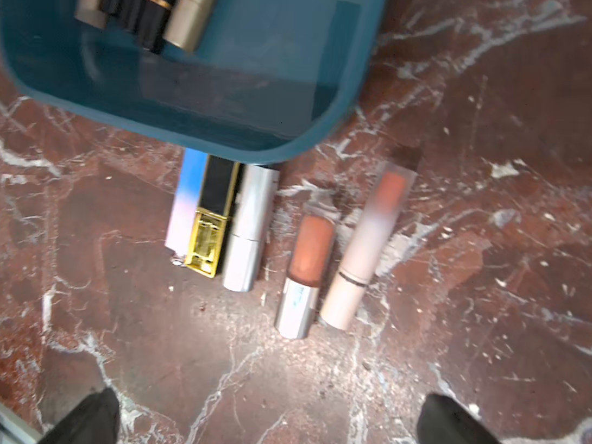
1. Straight-line distance, gripper fingertips to the pale lipstick at 359,244?
about 12.3 cm
